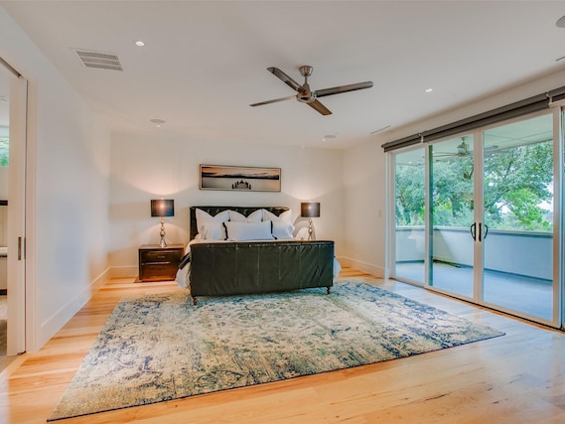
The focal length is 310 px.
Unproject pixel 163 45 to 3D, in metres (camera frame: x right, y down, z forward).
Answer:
(-0.99, -1.39, 2.65)

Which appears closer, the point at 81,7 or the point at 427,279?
the point at 81,7

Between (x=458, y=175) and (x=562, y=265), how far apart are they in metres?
1.63

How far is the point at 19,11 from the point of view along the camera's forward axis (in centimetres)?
226

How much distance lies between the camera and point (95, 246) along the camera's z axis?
15.5 feet

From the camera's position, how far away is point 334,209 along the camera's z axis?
6837 mm

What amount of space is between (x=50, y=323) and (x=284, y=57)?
3249 millimetres

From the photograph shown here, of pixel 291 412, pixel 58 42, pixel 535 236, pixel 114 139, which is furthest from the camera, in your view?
pixel 114 139

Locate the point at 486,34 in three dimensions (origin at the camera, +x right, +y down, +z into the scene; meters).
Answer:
(1.60, -1.39, 2.38)

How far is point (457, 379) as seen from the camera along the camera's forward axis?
84.4 inches

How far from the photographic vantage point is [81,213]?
4013 millimetres

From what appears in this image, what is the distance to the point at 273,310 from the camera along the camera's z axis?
12.1 ft

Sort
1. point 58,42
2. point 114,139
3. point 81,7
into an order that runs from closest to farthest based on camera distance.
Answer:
point 81,7 < point 58,42 < point 114,139

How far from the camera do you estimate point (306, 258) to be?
14.2ft

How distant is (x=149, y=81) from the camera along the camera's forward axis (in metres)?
3.40

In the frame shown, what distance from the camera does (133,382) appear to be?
2.15 meters

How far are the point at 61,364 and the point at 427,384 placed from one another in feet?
8.87

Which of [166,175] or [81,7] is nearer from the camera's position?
[81,7]

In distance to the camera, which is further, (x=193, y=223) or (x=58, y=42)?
(x=193, y=223)

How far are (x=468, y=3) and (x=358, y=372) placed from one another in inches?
105

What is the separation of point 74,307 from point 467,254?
4.87 metres

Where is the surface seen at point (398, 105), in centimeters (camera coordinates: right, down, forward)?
(153, -139, 403)

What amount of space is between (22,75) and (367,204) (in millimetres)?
5175
